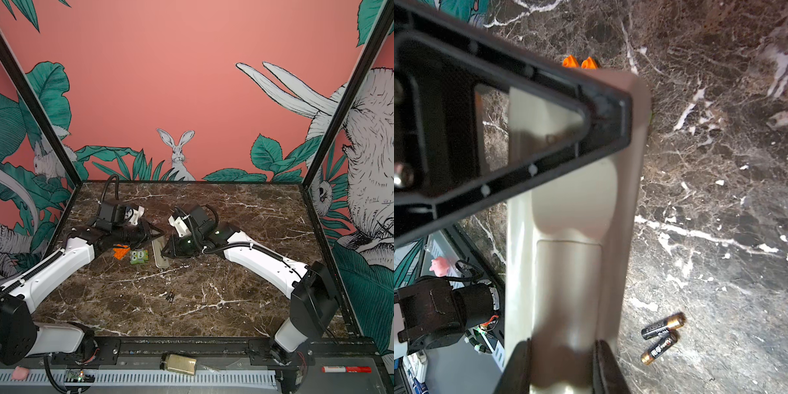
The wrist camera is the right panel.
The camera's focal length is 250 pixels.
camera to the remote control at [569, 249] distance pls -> 8.5 cm.
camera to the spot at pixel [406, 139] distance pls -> 6.8 cm.
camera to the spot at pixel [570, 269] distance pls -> 8.5 cm.
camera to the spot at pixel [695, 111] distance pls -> 25.3 cm.
